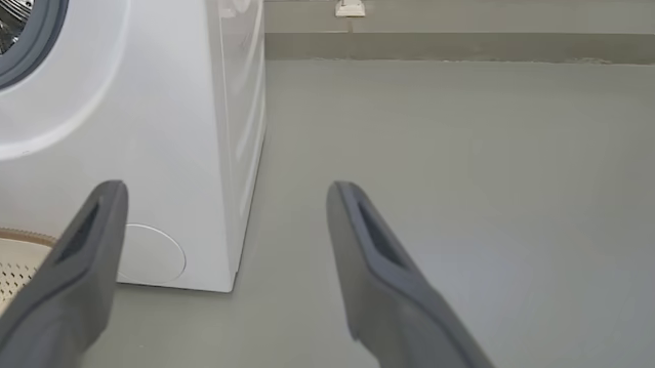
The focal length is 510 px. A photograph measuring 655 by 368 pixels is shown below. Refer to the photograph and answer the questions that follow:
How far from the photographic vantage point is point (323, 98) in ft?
3.524

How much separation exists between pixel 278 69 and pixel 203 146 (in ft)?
2.406

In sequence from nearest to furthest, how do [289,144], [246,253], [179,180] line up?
[179,180] < [246,253] < [289,144]

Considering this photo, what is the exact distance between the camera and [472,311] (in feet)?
2.199

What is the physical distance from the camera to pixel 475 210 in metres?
0.816

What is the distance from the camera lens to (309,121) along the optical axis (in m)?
1.003

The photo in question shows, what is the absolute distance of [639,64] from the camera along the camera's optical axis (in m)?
1.237

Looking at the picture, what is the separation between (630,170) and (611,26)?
493mm

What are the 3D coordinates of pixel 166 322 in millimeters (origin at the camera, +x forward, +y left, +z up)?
(616, 194, -169)

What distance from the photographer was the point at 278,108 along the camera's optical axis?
40.90 inches

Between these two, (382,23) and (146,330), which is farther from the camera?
(382,23)

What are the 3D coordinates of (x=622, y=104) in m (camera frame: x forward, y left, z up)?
(1.090, -0.553, 0.157)

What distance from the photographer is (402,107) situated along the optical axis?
105.7 centimetres

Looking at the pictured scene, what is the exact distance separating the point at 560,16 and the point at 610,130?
1.344 feet

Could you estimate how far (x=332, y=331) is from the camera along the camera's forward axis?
0.628 m

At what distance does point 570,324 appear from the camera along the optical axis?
0.667m

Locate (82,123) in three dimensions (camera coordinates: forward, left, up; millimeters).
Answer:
(470, 242, 57)

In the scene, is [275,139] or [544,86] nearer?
[275,139]

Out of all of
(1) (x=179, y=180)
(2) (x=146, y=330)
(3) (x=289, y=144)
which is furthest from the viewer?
(3) (x=289, y=144)

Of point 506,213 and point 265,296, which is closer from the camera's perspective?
point 265,296

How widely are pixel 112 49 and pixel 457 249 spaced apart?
1.725 feet

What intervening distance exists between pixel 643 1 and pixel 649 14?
0.297 feet

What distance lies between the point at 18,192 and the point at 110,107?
0.184 meters
